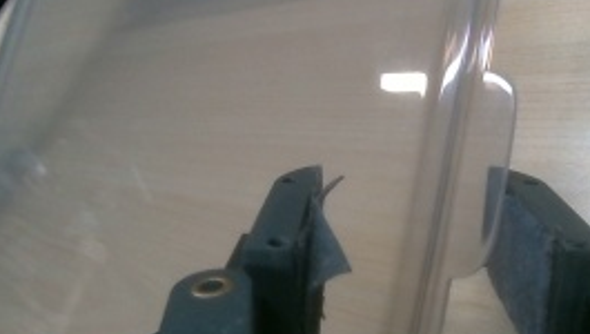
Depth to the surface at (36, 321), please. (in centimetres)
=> 23.1 centimetres
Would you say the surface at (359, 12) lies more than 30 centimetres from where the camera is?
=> no
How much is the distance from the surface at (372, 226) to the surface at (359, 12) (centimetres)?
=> 9.2 centimetres
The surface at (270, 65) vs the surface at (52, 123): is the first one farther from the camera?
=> no
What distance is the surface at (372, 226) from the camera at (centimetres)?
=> 12.8 centimetres
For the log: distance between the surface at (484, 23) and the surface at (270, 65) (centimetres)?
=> 9.2 centimetres
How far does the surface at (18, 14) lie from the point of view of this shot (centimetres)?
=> 45.9 centimetres
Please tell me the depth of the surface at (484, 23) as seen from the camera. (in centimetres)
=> 14.0 centimetres
